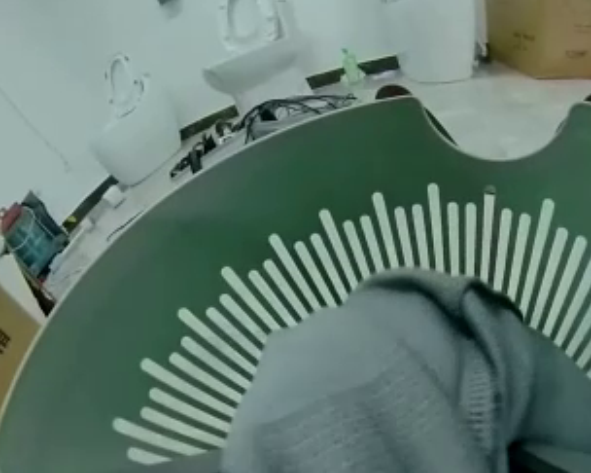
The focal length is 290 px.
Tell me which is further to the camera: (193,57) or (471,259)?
(193,57)

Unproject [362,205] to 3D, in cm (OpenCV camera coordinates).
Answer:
(4.3, -2.2, 19.6)

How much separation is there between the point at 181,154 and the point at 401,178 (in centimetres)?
209.0

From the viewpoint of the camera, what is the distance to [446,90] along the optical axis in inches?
44.97

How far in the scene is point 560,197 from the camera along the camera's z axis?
11.9 cm

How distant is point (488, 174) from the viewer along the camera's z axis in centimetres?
15.1

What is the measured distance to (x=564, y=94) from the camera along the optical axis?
80.6cm

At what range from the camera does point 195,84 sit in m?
2.210

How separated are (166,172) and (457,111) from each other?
63.08 inches

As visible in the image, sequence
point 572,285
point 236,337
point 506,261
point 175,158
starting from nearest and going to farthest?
point 572,285 < point 506,261 < point 236,337 < point 175,158

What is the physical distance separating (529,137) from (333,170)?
2.588ft

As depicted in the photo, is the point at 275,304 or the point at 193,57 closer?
the point at 275,304

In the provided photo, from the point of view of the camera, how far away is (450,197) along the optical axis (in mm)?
173

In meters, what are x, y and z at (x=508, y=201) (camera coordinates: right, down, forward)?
(0.123, -0.027, 0.146)

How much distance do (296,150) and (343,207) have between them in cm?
4.7

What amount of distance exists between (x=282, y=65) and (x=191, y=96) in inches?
37.29

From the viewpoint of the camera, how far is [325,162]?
0.186 metres

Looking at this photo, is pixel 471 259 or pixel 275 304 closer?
pixel 471 259

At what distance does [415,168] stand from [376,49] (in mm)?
2043

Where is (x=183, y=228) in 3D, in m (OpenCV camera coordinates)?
(-0.068, -0.006, 0.189)

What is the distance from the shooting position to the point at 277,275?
212mm

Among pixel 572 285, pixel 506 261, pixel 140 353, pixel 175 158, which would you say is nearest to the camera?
pixel 572 285

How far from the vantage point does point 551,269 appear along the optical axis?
0.130 meters
